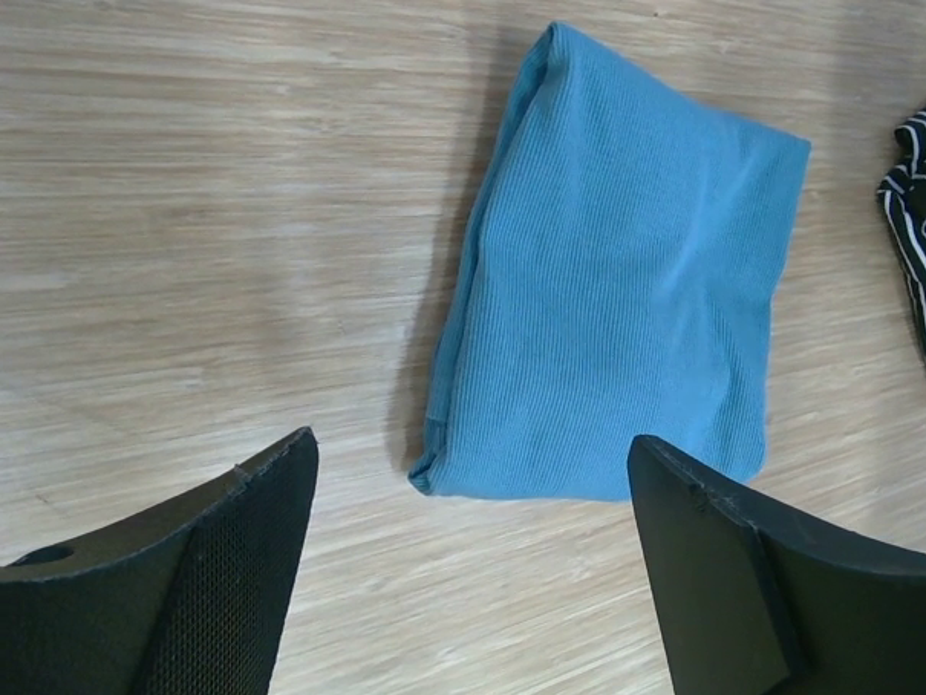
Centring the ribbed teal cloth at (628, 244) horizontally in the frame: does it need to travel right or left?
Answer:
left
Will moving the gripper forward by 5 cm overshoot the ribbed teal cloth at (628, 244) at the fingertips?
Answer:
No.
